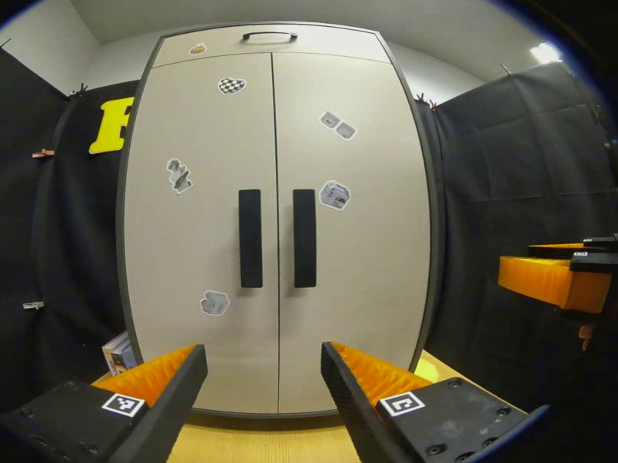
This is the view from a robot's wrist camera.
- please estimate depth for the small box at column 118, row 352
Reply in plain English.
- The z-distance from the camera to the small box at column 118, row 352 is 369 millimeters.
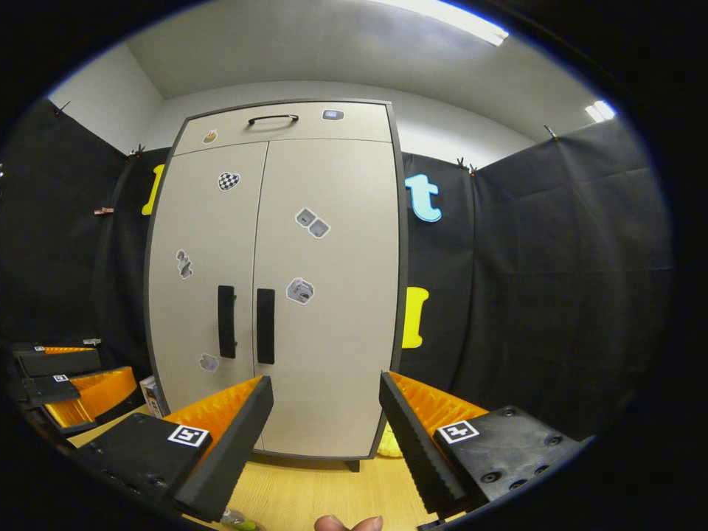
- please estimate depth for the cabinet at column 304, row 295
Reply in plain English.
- The z-distance from the camera to the cabinet at column 304, row 295 is 388 millimeters.
